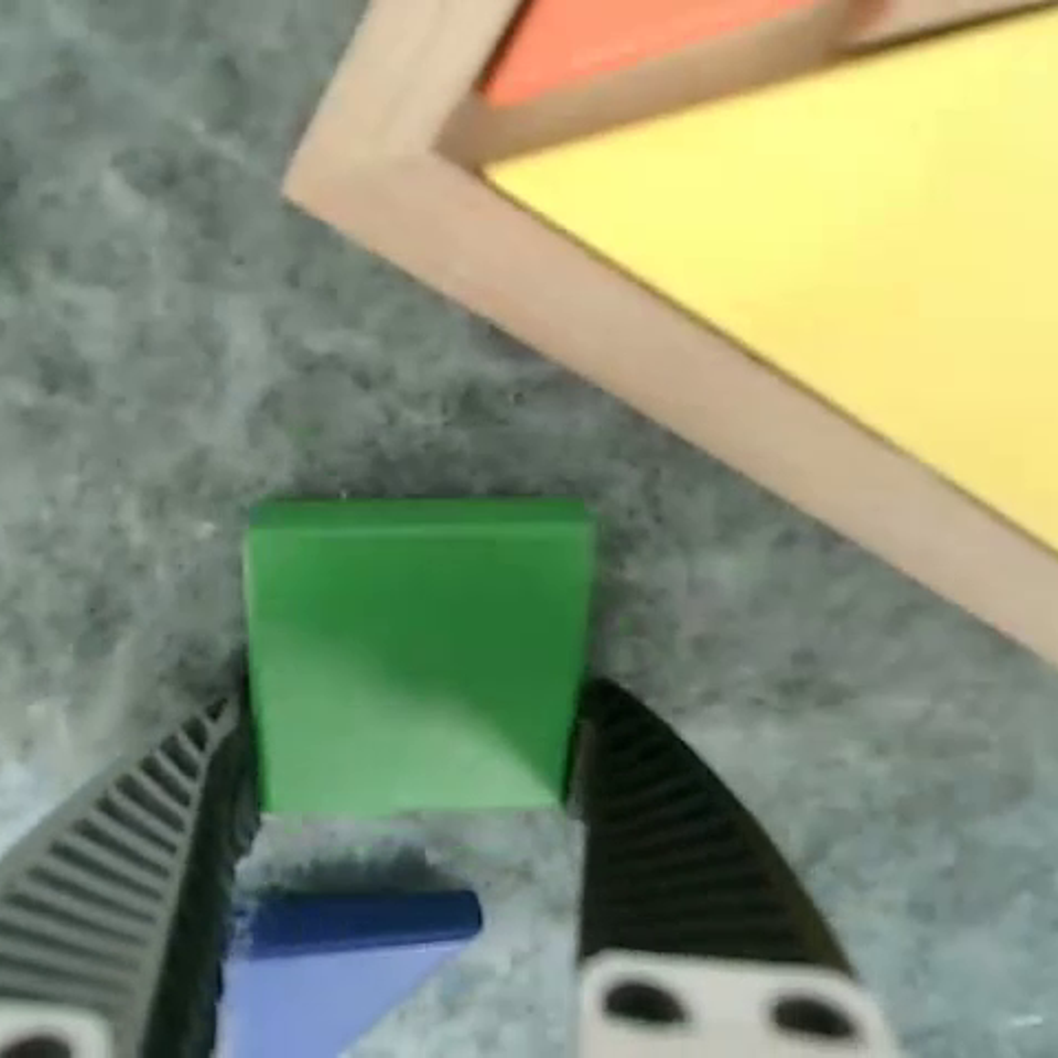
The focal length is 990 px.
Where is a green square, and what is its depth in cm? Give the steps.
Location: (417, 627)
Endpoints: (250, 657), (583, 657)
Size in the image = 583 - 250 = 333 px
True size ~ 3.6 cm
Depth = focal length * true size / size in the image = 990 * 3.6 / 333 = 10.7 cm
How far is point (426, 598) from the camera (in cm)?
10.4
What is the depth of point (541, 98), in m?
0.083
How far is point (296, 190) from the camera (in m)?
0.087
